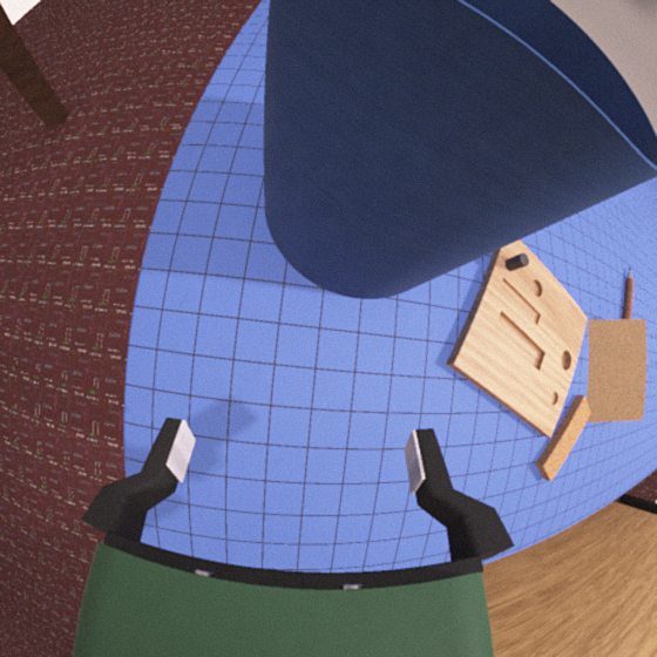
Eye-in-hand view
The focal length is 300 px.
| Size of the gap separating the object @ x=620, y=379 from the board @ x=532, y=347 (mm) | 16 mm |
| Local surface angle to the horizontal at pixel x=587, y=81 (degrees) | 90° |
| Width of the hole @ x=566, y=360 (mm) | 17 mm |
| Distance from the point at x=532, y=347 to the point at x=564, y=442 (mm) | 97 mm |
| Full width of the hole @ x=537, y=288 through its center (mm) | 14 mm |
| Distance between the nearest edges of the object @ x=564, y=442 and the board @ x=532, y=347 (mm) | 12 mm |
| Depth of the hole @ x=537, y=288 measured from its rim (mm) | 4 mm |
